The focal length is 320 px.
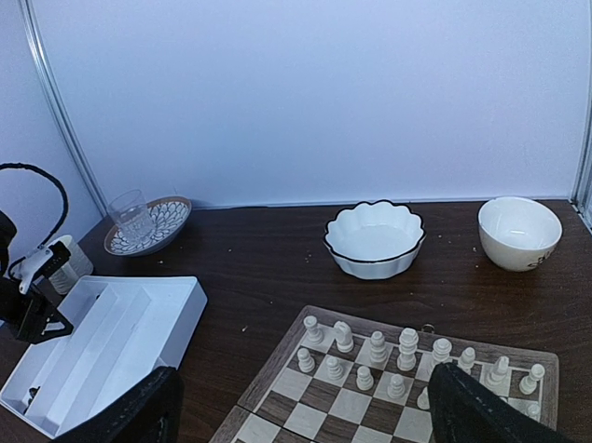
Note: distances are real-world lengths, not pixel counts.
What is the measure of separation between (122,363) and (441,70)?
638 millimetres

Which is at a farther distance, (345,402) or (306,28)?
(306,28)

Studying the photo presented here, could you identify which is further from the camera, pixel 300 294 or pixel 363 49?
pixel 363 49

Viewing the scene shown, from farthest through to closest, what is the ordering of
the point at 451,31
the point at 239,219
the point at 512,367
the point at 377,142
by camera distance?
the point at 239,219 > the point at 377,142 > the point at 451,31 > the point at 512,367

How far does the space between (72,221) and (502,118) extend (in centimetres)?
103.8

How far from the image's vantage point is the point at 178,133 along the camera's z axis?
62.9cm

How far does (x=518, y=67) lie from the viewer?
37.7cm

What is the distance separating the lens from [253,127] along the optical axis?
577 mm

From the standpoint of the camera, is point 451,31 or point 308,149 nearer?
point 451,31

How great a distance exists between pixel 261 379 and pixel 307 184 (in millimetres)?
403

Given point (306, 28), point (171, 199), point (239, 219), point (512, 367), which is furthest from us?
point (171, 199)

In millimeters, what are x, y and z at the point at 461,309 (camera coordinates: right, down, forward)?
(195, 104, 327)

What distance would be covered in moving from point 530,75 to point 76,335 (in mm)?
815

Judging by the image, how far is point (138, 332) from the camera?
1.300 feet

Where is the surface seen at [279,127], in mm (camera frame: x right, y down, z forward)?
(-31, -172, 563)

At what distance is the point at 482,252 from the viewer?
392 millimetres

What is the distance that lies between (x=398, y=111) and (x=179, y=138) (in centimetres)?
44.7

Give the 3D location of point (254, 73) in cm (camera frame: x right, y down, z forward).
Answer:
(-7.3, -26.3, 51.5)

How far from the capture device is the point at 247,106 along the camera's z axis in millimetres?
555

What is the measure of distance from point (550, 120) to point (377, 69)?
0.321 metres

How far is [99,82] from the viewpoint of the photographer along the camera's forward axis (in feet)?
1.982

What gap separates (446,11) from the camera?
0.370 m

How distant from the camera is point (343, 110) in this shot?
0.513 meters
